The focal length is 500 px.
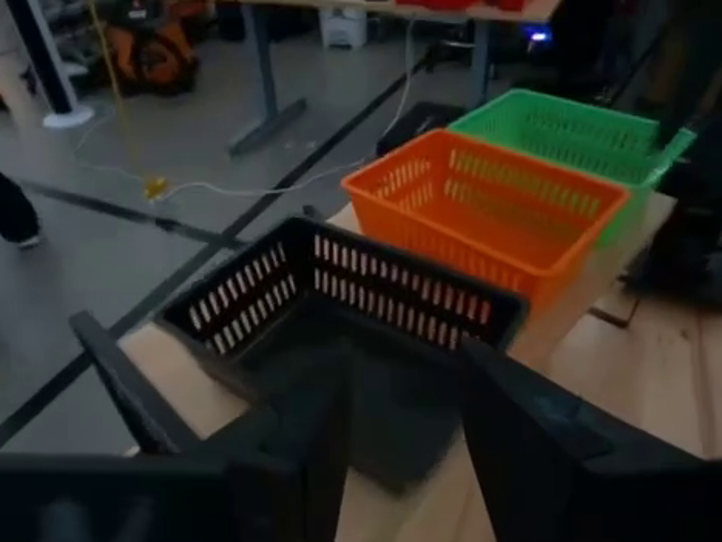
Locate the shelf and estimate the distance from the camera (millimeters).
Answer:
[596, 328], 495 millimeters

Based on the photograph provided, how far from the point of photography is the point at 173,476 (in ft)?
0.11

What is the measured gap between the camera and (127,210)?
229.0 centimetres

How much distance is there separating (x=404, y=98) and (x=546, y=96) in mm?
2899

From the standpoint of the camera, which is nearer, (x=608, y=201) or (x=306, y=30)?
(x=608, y=201)

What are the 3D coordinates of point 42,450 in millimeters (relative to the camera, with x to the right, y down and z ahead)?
(-870, 489, 1354)

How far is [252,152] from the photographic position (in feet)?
8.82

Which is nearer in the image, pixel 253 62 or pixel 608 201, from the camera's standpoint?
pixel 608 201

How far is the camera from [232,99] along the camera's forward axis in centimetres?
329.0

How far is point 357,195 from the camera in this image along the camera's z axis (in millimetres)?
320

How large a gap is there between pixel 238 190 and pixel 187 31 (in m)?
2.16

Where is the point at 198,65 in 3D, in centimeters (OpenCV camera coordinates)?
(-119.7, -150.9, 369.4)

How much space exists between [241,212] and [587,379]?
6.432 ft

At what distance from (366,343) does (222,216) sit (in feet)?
6.67

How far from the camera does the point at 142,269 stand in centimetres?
195.4

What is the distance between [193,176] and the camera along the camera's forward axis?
8.221 feet

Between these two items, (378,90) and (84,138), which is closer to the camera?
(84,138)

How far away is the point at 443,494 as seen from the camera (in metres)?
0.37
